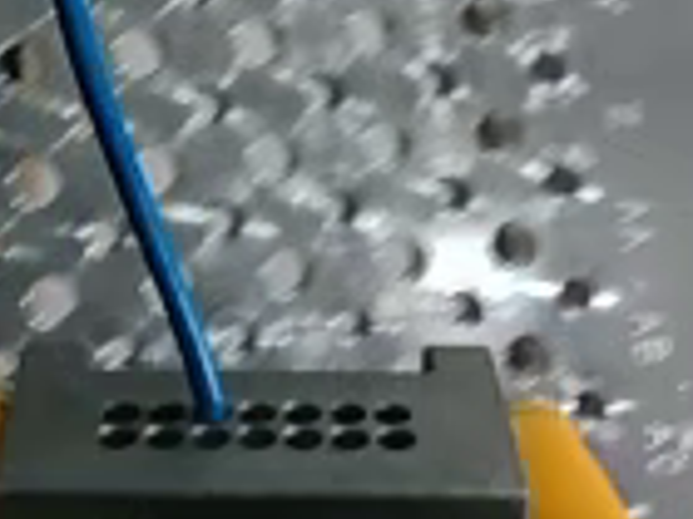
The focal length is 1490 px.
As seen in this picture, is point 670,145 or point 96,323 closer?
point 96,323

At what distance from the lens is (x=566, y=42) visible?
0.261 metres

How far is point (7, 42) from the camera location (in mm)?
239

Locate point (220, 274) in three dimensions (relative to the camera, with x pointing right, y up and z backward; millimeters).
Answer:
(-21, -2, -249)

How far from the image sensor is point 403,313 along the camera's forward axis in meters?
0.256

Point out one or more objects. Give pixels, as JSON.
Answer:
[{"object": "connector", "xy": [259, 457]}]

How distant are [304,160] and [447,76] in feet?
0.095

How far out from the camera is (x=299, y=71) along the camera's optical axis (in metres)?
0.251

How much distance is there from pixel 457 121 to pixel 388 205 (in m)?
0.019

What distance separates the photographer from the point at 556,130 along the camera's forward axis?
261mm

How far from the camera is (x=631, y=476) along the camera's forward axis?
0.267 meters

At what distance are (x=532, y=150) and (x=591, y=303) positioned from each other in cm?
2.9

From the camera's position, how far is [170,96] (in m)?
0.246

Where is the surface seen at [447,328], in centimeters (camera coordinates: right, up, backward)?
(1.7, -1.2, -25.8)

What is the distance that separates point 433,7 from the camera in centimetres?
25.6

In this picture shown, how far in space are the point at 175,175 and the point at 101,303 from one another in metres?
0.025
